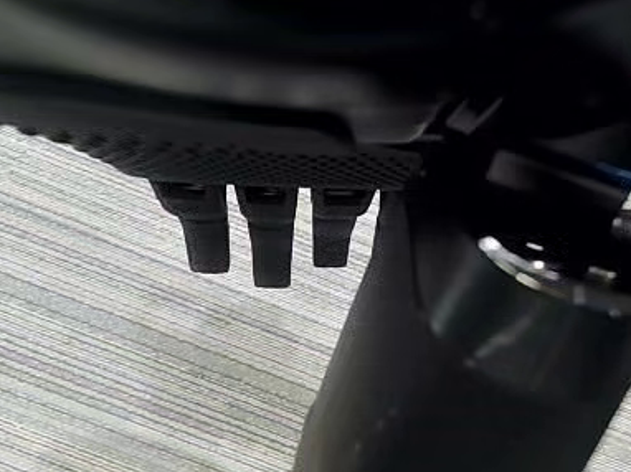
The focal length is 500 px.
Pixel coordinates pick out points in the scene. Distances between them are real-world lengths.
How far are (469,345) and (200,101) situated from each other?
0.162 feet

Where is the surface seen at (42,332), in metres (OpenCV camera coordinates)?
(-0.292, 0.104, 0.537)

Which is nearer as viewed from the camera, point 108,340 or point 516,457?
point 516,457

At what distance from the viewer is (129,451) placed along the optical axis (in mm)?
501

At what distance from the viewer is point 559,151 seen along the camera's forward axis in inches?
2.82

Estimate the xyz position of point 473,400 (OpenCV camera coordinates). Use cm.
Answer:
(2.4, 2.5, 7.3)

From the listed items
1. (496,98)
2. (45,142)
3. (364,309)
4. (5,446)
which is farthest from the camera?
(45,142)

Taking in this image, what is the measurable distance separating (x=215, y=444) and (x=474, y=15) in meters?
0.532

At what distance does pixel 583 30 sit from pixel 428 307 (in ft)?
0.134

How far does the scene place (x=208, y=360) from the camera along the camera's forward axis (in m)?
0.549

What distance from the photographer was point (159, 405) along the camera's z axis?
52.1 cm

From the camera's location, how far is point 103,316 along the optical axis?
21.71 inches

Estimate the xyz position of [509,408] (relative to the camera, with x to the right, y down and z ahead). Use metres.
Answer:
(0.029, 0.026, 0.072)

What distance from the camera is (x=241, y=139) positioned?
2.84 inches

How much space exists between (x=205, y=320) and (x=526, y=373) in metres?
0.525

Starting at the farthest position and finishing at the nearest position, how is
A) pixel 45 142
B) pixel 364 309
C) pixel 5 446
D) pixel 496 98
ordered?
pixel 45 142
pixel 5 446
pixel 364 309
pixel 496 98

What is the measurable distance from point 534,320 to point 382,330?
1.04 inches

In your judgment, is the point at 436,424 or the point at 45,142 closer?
the point at 436,424

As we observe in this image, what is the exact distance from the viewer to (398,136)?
0.071m

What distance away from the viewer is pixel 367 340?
8.9 centimetres

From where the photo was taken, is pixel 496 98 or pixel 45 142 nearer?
pixel 496 98

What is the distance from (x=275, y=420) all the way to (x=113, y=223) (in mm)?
293

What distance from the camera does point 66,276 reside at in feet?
1.849
